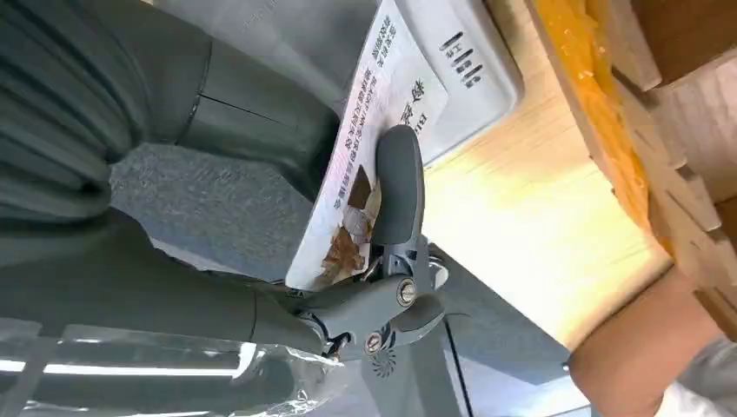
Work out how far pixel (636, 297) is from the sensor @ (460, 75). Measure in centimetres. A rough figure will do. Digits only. 40
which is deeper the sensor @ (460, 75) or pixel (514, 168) pixel (514, 168)
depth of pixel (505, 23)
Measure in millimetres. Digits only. 167
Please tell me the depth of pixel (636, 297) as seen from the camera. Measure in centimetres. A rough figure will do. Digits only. 41
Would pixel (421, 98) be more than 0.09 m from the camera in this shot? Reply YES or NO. YES
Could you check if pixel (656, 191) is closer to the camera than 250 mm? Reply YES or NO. YES
